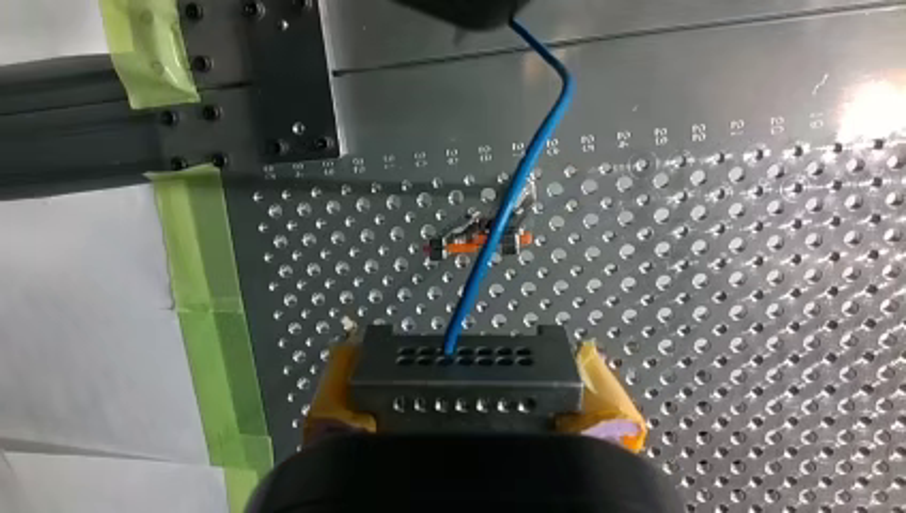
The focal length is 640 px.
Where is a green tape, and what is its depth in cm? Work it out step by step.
Position in the image: (142, 28)
Edges: (113, 59), (182, 43)
Span in pixels = √((182 - 113)² + (59 - 43)²) = 71 px
Physical span ≈ 4.7 cm
Depth = focal length × physical span / span in pixels = 640 × 4.7 / 71 = 42.4 cm
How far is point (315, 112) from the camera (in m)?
0.39
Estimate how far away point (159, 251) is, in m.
0.44
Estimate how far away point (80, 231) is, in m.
0.45
